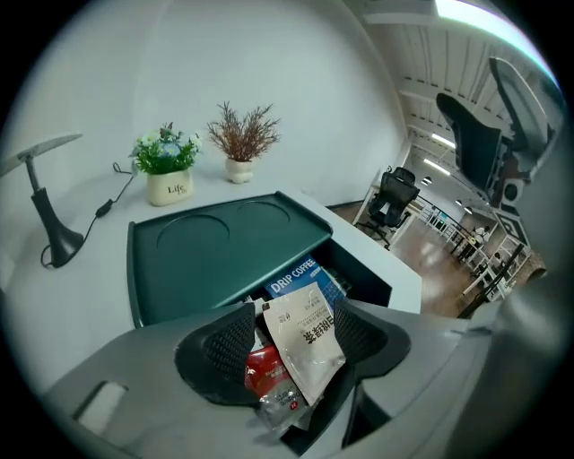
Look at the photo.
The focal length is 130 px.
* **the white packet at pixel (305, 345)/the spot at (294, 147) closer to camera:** The white packet at pixel (305, 345).
